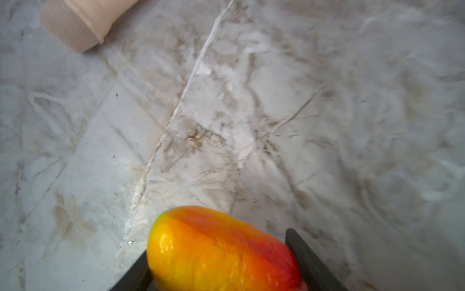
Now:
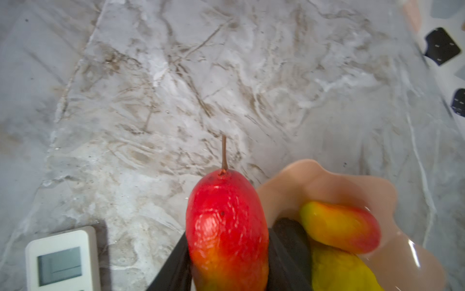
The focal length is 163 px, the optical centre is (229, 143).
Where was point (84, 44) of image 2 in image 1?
[168, 118]
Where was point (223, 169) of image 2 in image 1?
moved
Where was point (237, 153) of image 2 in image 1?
[344, 263]
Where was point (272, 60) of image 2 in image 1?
[380, 136]
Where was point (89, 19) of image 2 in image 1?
[175, 91]
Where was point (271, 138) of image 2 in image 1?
[389, 243]
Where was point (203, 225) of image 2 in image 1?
moved
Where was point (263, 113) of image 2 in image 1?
[374, 207]
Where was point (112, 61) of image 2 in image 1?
[194, 137]
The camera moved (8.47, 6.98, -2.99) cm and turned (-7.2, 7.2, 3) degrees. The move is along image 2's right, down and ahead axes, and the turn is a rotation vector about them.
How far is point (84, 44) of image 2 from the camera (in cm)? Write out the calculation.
In image 1: (168, 118)
Lens distortion: small, but non-square pixels can throw off triangulation
Depth by eye: about 20.1 cm
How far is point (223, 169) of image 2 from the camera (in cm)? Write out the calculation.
In image 1: it moved, so can't triangulate
Depth by eye: about 8.7 cm
